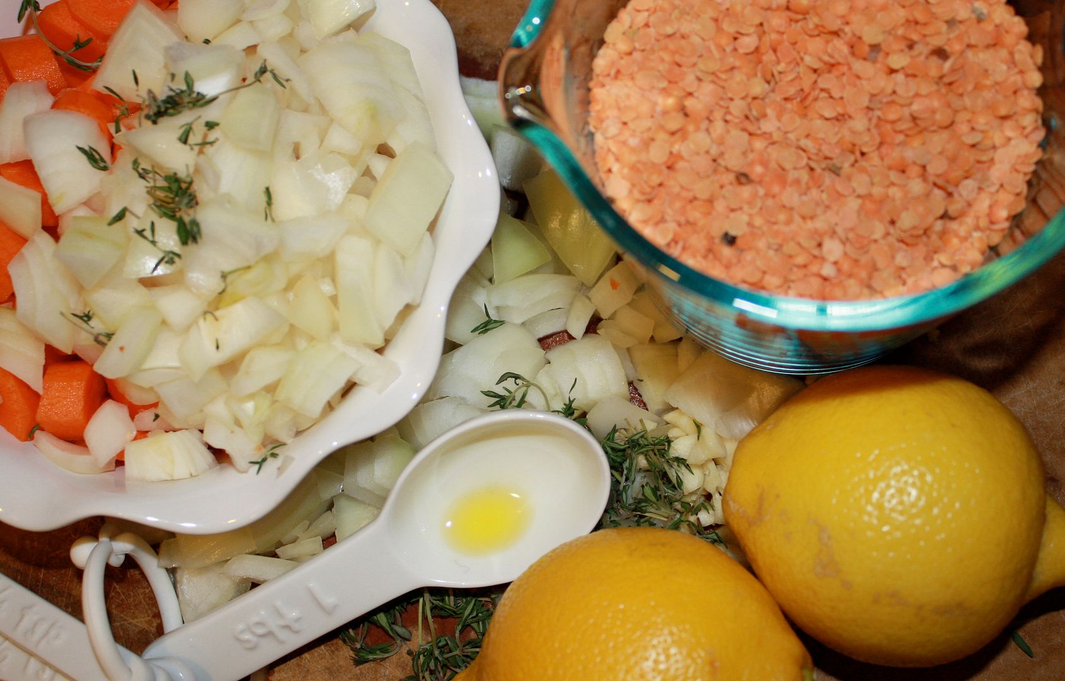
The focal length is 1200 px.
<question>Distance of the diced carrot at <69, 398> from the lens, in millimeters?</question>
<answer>roughly 265 mm</answer>
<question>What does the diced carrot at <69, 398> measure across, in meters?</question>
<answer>roughly 0.018 m</answer>
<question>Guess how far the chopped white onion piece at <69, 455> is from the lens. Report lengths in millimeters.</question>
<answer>roughly 266 mm</answer>
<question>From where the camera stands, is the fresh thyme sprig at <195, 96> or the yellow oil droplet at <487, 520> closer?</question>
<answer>the fresh thyme sprig</answer>
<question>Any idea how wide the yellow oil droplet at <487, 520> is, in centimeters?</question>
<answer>roughly 1.6 cm</answer>
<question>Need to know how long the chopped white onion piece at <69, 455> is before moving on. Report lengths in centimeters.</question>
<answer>roughly 1.9 cm</answer>
